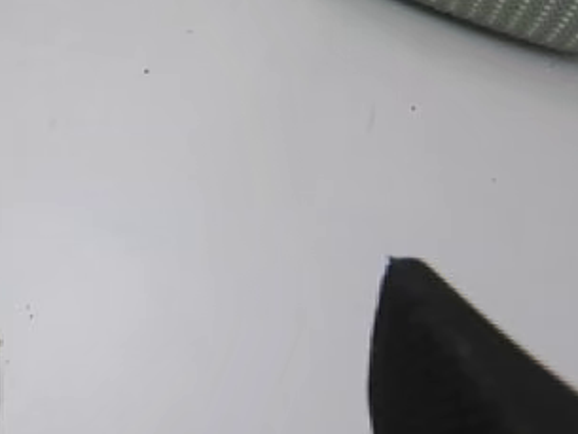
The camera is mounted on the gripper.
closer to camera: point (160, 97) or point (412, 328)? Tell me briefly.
Point (412, 328) is nearer.

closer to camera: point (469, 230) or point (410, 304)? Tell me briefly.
Point (410, 304) is nearer.

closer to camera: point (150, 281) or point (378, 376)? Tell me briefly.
Point (378, 376) is nearer.

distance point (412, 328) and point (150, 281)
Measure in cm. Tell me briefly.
It's about 27.6 centimetres.

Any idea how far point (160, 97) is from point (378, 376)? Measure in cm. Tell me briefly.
Somewhere around 32.2 centimetres.

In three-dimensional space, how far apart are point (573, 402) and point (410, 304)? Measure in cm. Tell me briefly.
2.2 centimetres or so.

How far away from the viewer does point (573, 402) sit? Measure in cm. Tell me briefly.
Point (573, 402) sits about 9.1 centimetres away.

